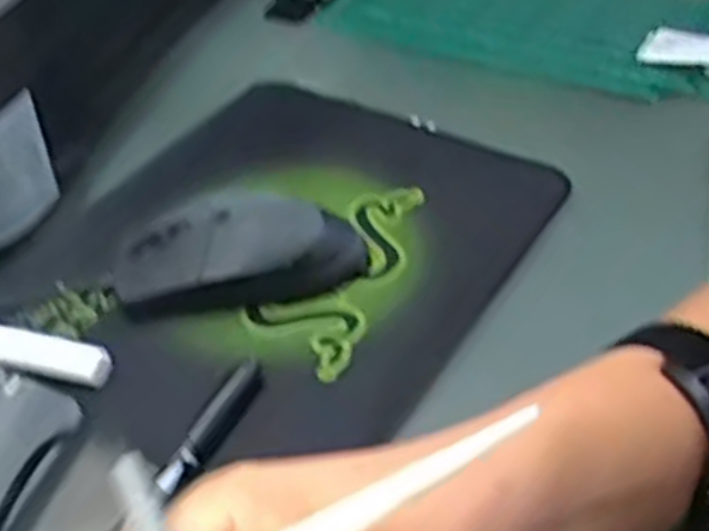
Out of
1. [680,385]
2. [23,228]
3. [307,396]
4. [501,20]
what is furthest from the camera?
[501,20]

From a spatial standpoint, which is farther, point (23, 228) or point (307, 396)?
point (23, 228)

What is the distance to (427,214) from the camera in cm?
50.7

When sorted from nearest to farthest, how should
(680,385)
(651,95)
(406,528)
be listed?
1. (406,528)
2. (680,385)
3. (651,95)

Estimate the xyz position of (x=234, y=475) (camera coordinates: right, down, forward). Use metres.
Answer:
(-0.029, 0.051, 0.248)

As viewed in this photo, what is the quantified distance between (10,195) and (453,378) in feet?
0.729

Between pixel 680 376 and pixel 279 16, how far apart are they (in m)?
0.437

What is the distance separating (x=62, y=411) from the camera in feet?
1.341

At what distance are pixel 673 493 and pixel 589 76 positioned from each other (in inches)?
13.87

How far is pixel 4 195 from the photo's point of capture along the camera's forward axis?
0.473 meters

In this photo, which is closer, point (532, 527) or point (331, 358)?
point (532, 527)

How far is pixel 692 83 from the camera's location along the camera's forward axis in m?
0.568

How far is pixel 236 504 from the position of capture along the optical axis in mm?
240

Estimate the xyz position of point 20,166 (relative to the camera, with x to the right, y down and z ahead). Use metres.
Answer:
(-0.155, -0.046, 0.475)

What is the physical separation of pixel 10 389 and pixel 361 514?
232 mm

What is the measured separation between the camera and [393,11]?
650mm

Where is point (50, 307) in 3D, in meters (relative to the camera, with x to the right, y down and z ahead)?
(-0.138, 0.019, 0.467)

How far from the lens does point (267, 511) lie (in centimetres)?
23.9

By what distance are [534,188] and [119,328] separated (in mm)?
222

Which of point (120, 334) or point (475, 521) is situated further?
point (120, 334)

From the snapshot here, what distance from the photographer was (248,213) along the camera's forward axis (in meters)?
0.451

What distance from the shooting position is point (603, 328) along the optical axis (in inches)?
18.04
